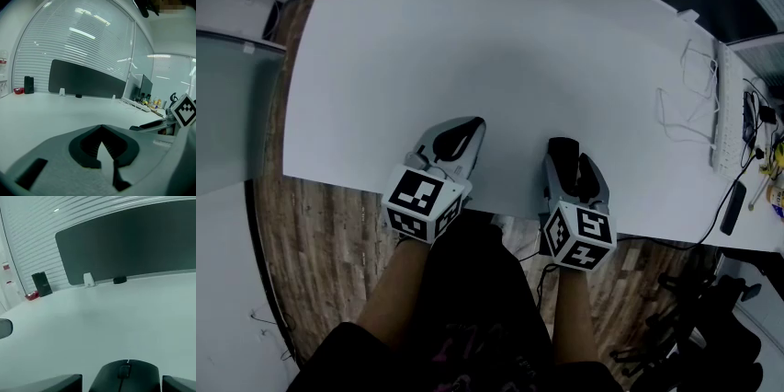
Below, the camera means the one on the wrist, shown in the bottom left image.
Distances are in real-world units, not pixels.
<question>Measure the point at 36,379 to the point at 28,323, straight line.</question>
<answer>about 24.1 centimetres</answer>
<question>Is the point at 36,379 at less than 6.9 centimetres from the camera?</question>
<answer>no</answer>
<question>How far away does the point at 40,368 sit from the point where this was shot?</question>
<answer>about 17.7 centimetres</answer>
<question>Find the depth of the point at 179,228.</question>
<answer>about 36.5 centimetres</answer>
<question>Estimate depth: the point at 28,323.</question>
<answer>about 36.9 centimetres</answer>
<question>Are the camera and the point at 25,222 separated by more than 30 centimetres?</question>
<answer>yes</answer>
